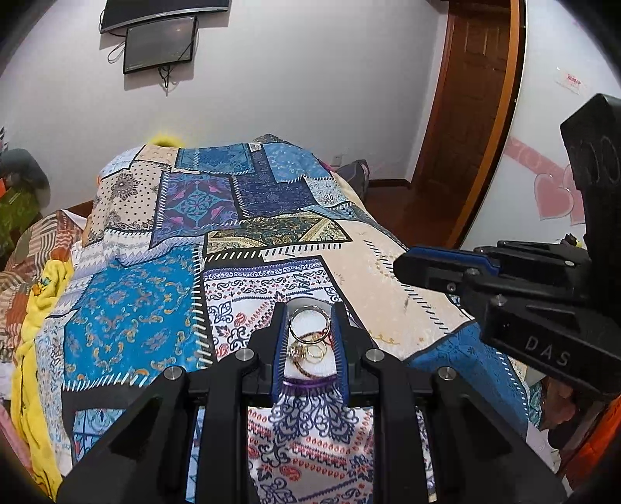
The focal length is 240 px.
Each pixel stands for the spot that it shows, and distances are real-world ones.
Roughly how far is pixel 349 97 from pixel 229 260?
63.79 inches

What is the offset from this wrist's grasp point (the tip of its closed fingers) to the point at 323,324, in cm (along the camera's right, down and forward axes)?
(1.3, 4.1, 10.4)

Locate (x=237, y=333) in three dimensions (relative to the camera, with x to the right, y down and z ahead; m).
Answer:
(-0.078, 0.088, 0.232)

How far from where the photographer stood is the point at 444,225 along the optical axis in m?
1.748

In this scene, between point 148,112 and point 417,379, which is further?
point 148,112

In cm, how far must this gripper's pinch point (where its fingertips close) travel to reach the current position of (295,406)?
11.6

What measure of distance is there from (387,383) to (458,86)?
2.191 meters

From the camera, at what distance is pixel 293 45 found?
41.21 inches

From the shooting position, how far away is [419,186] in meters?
2.043

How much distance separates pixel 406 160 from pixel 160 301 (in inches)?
91.73

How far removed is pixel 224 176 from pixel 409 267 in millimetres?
645

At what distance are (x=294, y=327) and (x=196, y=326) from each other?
0.353 feet

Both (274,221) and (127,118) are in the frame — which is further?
(127,118)

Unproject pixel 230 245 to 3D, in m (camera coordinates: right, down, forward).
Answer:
(-0.121, -0.006, 0.343)

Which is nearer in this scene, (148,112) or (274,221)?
(274,221)

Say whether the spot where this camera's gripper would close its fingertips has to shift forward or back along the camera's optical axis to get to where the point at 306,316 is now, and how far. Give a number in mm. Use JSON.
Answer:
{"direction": "forward", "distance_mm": 113}

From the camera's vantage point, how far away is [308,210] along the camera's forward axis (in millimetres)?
566

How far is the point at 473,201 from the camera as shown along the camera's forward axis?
99.7cm

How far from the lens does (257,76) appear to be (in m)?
1.112

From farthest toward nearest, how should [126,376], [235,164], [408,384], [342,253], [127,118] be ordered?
1. [127,118]
2. [235,164]
3. [342,253]
4. [126,376]
5. [408,384]

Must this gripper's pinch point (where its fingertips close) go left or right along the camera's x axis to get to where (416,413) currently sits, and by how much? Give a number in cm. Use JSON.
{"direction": "right", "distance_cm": 2.9}

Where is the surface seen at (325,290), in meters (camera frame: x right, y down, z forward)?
(0.019, 0.054, 0.308)

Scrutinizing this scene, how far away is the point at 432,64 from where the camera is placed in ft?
4.654

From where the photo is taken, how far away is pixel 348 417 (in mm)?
173

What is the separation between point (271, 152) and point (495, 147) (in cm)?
101.1

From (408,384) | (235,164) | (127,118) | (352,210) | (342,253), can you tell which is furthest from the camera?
(127,118)

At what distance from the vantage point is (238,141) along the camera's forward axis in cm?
135.0
